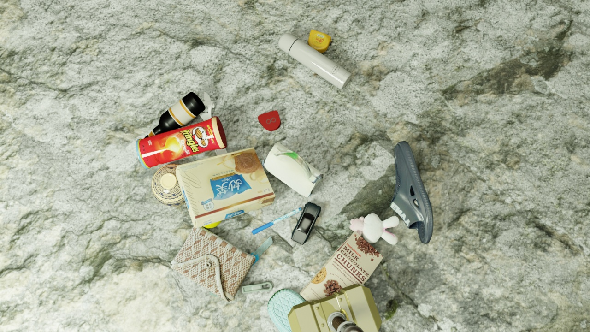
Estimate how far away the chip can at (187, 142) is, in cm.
109.1
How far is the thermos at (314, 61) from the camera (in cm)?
118.1
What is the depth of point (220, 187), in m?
1.02
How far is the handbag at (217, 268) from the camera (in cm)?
104.4
